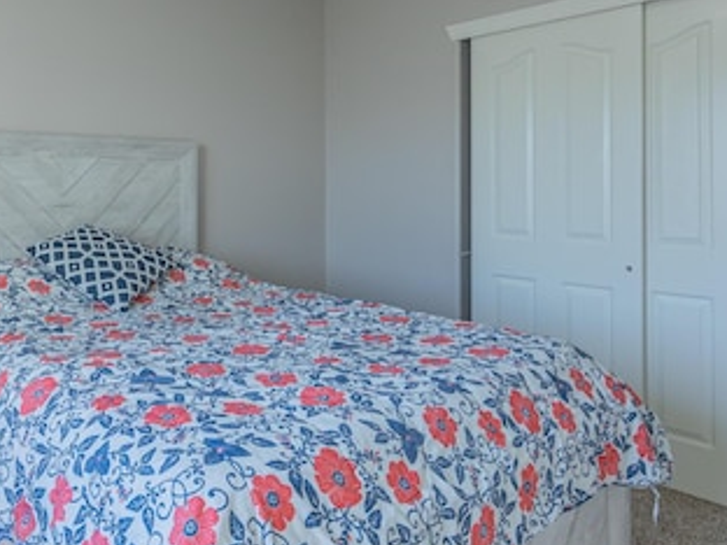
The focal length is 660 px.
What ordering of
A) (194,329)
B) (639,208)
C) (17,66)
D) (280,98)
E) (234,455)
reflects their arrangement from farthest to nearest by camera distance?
(280,98), (639,208), (17,66), (194,329), (234,455)

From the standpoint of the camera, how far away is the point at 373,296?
3.94m

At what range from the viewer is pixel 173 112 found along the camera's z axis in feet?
10.6

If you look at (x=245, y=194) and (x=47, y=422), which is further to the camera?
(x=245, y=194)

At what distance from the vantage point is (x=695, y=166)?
2.97 meters

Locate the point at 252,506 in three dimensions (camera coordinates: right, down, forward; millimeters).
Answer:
(-182, 366, 1056)

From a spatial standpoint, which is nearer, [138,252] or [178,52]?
[138,252]

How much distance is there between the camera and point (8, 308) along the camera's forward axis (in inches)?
82.9

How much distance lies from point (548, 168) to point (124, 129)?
80.5 inches

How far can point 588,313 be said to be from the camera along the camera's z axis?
130 inches

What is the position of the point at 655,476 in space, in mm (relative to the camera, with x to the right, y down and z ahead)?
(727, 517, 1954)

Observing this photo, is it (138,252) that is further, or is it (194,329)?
(138,252)

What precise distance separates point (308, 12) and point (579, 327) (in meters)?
2.32

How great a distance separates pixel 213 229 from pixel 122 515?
252 centimetres

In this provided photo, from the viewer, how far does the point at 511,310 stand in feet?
11.5

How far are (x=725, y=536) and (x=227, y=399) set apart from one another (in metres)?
2.19

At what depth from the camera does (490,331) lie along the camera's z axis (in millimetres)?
2056

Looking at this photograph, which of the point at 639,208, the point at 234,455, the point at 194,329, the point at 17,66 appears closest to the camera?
the point at 234,455

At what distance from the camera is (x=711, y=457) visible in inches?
120

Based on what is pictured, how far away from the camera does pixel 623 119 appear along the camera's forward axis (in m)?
3.09

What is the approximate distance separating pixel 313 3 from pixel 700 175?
2.28m

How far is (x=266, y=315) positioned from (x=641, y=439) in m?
1.17

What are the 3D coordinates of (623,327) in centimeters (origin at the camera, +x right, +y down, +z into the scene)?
(109, 22, 320)
